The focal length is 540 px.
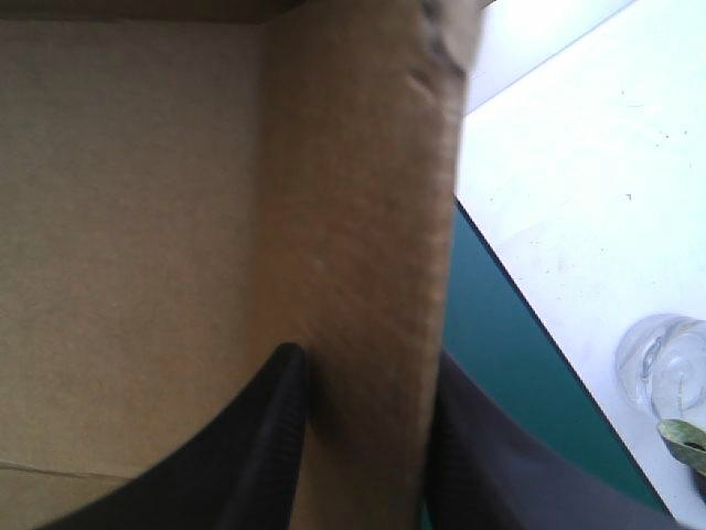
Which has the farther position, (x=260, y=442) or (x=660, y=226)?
(x=660, y=226)

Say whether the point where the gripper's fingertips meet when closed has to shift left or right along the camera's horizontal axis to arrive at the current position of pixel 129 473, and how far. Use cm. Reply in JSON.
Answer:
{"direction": "left", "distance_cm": 7.9}

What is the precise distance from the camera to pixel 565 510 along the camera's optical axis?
0.06 m

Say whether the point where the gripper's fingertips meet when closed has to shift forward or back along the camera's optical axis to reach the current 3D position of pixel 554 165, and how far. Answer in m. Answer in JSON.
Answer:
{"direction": "forward", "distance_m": 0.145}

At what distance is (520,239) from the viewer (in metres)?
0.27

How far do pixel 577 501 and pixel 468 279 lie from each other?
197 mm

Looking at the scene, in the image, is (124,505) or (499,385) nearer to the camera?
(124,505)

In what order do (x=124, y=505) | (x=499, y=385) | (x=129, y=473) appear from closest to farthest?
(x=124, y=505) < (x=129, y=473) < (x=499, y=385)

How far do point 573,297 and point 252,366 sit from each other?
0.17 meters

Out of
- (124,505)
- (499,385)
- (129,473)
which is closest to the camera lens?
(124,505)

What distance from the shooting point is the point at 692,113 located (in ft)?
0.89

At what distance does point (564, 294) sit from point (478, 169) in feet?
0.24

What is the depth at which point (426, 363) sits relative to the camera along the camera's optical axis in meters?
0.10

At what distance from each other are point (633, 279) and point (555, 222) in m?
0.05

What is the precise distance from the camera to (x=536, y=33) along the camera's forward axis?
265mm

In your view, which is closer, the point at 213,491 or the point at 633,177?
the point at 213,491

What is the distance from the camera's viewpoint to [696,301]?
0.27 metres

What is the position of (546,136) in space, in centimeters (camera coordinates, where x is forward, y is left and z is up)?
(26.7, -9.5, 5.0)

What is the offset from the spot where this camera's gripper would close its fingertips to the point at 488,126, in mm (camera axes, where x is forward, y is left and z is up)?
(142, -65, 87)

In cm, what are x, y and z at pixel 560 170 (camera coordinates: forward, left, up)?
(26.8, -10.2, 3.4)

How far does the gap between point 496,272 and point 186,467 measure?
0.684 feet

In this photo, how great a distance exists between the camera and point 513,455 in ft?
0.25

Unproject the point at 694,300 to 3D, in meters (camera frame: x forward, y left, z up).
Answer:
(0.273, -0.170, -0.031)

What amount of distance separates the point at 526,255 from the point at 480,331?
44mm

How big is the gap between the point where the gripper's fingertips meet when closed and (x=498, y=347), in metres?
0.15

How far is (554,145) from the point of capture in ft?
0.88

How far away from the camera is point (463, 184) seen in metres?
0.27
